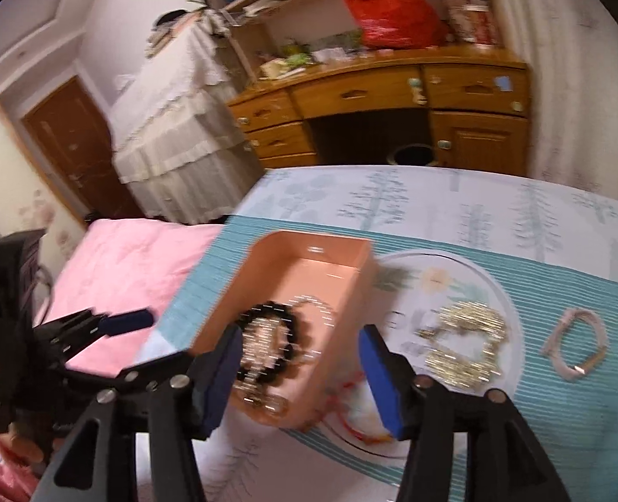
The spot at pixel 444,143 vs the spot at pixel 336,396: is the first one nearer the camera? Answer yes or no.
No

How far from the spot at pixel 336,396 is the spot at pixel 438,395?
It comes to 151 millimeters.

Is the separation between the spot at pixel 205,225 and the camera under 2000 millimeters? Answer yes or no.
Yes

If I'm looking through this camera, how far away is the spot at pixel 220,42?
It's about 946 millimeters away.

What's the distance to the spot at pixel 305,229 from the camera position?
350 millimeters or so.

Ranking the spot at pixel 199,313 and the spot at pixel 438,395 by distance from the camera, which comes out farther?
The farther one is the spot at pixel 199,313.

